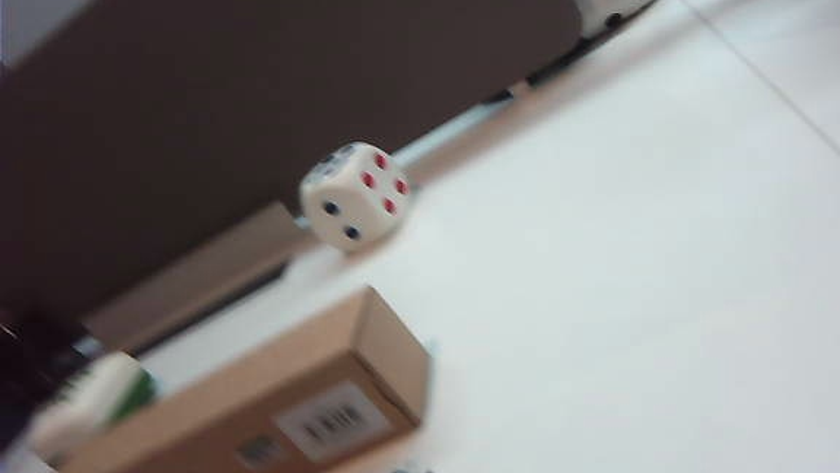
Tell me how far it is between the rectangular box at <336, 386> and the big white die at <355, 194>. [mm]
Around 281 mm.
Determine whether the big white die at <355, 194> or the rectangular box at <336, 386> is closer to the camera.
The rectangular box.
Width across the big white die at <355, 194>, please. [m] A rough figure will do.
Around 0.11 m.
